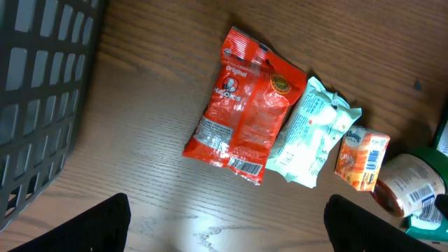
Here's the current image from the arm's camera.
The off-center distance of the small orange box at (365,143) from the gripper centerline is 16.9 centimeters to the right.
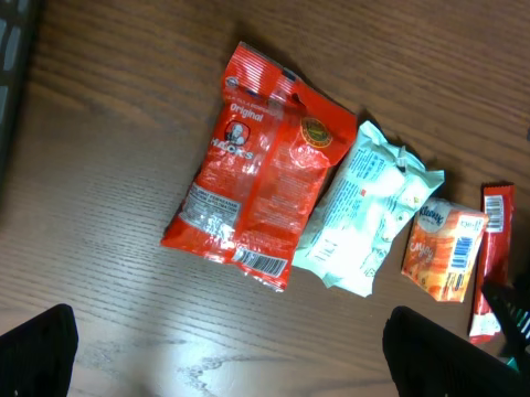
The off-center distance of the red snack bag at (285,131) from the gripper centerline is 4.2 centimeters to the right.
